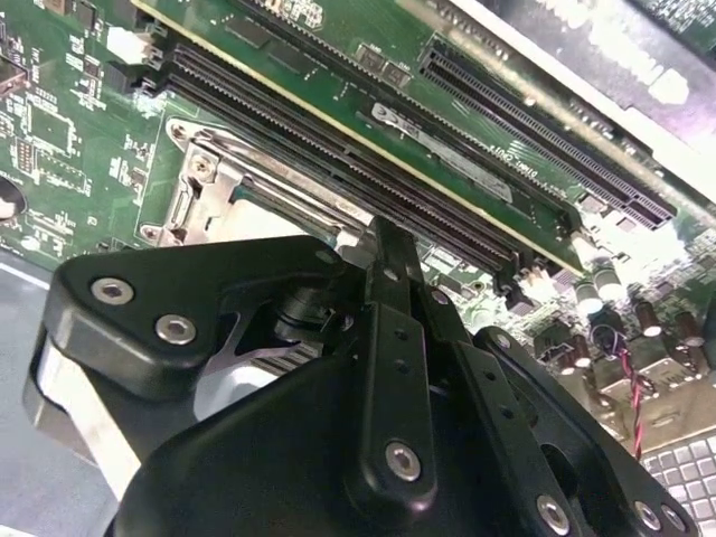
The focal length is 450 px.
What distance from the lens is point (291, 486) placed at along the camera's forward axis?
0.061 meters

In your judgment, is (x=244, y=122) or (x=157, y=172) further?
(x=157, y=172)

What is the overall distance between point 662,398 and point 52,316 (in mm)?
208

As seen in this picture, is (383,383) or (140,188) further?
(140,188)

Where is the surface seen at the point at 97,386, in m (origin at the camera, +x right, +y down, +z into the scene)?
(-0.041, 0.019, 0.070)

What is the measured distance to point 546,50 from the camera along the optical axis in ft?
0.188

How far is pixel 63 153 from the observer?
174 millimetres

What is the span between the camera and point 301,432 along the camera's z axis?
70 mm

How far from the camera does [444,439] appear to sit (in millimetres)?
83

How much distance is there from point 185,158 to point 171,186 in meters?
0.022

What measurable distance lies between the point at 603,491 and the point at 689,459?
0.107 meters

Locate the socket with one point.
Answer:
(214, 190)

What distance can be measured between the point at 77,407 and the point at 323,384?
0.042 metres

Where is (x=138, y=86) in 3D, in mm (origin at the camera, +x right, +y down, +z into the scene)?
(-65, -54, 132)

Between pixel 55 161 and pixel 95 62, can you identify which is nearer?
pixel 95 62

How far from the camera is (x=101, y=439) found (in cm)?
7.0

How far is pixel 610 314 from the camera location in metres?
0.174

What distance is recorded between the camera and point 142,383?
0.229 ft
